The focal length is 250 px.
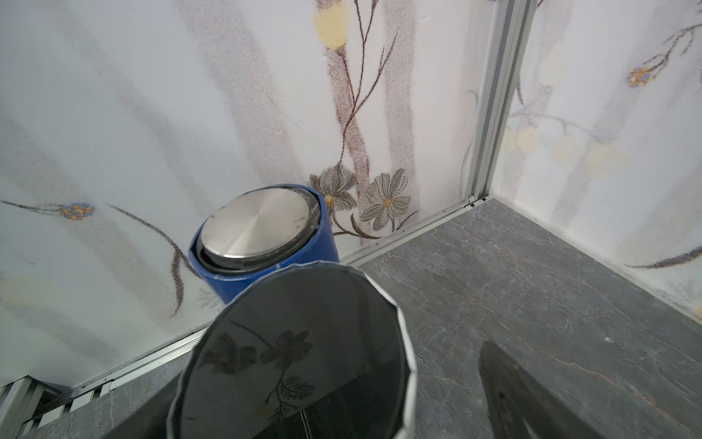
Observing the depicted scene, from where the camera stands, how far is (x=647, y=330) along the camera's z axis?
0.254 m

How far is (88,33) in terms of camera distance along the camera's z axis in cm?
19.3

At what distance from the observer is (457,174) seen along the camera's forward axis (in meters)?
0.471

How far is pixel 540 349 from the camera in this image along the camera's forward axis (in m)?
0.252

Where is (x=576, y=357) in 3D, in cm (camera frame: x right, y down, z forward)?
(21.8, 13.2, 24.3)

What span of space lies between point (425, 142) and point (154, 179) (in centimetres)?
36.6

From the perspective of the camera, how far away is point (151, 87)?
0.225 m

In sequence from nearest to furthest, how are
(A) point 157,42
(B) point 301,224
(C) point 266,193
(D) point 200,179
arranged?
1. (B) point 301,224
2. (C) point 266,193
3. (A) point 157,42
4. (D) point 200,179

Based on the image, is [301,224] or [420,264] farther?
[420,264]

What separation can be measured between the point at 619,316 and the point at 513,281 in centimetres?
10.2

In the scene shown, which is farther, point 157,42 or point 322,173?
point 322,173

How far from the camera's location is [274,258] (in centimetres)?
10.1

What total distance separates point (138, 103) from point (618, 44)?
493 mm

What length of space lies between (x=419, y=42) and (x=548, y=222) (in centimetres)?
32.8

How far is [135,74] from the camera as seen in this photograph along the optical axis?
0.708 feet

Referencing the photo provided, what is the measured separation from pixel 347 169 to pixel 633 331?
0.367 m

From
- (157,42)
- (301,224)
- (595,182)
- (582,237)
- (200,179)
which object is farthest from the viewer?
(582,237)

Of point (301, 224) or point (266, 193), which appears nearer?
point (301, 224)

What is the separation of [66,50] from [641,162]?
0.567m

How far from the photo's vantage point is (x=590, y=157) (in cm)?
32.2

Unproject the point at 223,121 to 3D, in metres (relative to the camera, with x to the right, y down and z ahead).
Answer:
(-0.144, -0.096, 0.264)

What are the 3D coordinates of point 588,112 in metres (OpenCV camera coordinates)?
(0.291, -0.123, 0.308)

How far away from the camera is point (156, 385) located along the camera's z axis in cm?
27.4
